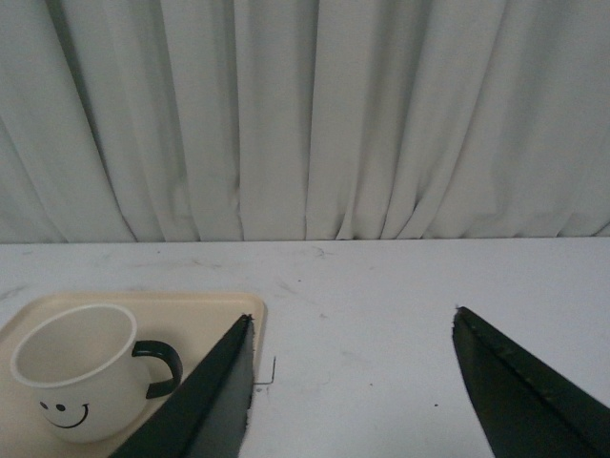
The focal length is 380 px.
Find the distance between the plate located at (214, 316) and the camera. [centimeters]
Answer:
48.3 cm
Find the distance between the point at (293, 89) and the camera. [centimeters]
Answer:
48.1 cm
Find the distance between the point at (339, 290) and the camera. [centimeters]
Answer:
53.5 cm
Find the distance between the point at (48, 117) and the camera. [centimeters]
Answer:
49.1 cm
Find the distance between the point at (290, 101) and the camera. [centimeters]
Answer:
48.9 cm
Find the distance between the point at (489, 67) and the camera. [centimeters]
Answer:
46.6 cm
